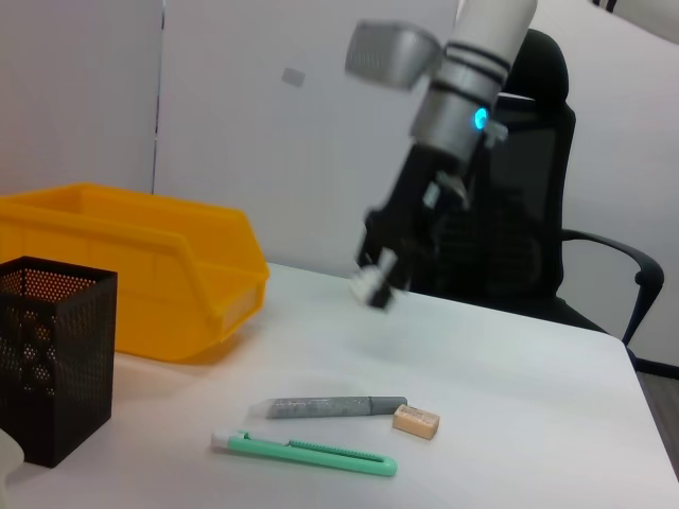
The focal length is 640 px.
Question: What's the distance to point column 382, row 132 from the camera position?
Answer: 868 mm.

Question: Tell me the distance from the viewpoint to point column 82, row 115.
Answer: 744 mm.

Question: Which is farther out, point column 240, row 484 or point column 353, row 107?
Answer: Point column 353, row 107.

Question: Which is closer: point column 657, row 353, point column 645, row 458?
Answer: Point column 645, row 458.

Question: Point column 643, row 63: more than 1500 mm from the lens or not? True or false?
Answer: True.

